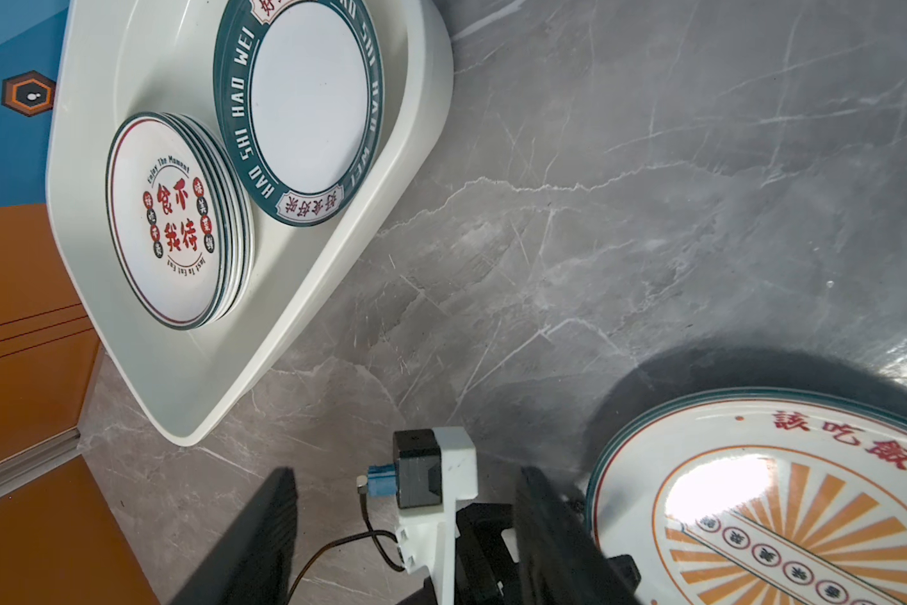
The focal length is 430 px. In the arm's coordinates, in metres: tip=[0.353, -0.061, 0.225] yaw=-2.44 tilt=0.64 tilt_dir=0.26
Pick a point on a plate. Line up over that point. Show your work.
Plate: at (296, 56)
Spot straight below the gripper: (589, 267)
Error right in the picture ≈ -0.220 m
Error up in the picture ≈ 0.133 m
Picture right, in the arm's axes = (cos(yaw), sin(yaw)) = (cos(-2.44), sin(-2.44)) = (-0.764, -0.645)
Picture up, in the arm's axes = (-sin(yaw), cos(yaw)) = (0.645, -0.764)
Move = error right × picture right + error up × picture up = -0.220 × (-0.764, -0.645) + 0.133 × (0.645, -0.764) = (0.254, 0.040) m
Target = tip + move = (0.353, -0.061) + (0.254, 0.040) = (0.607, -0.021) m
Length of the move = √(0.254² + 0.040²) = 0.257 m
Lined up to begin with (within 0.02 m)? 0.257 ≥ 0.02, so no
